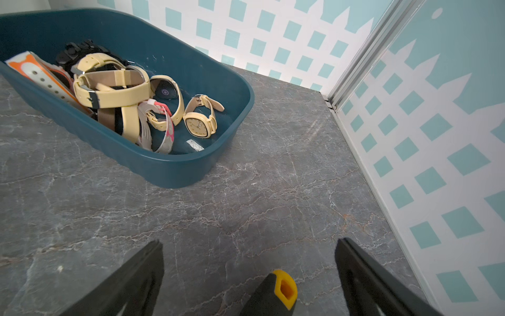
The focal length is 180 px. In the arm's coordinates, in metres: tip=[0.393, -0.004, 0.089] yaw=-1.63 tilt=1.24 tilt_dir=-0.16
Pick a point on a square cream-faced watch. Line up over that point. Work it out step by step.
Square cream-faced watch: at (201, 122)
Spot straight below the gripper: (223, 283)
Error right in the image: about -0.050 m
Error up in the image: about 0.143 m
Image right, in the arm's axes = (cos(yaw), sin(yaw)) = (cos(-1.63), sin(-1.63)) = (-0.059, -0.998)
Image up, in the arm's axes = (-sin(yaw), cos(yaw)) = (0.998, -0.059)
Move = error right * image right + error up * image up = -0.050 * (-0.059, -0.998) + 0.143 * (0.998, -0.059) = (0.146, 0.041) m
Target = tip + move = (0.393, -0.004) + (0.146, 0.041) = (0.539, 0.037) m
Distance to move = sqrt(0.146^2 + 0.041^2) = 0.152 m
Already lined up (within 0.02 m)? 0.152 >= 0.02, so no
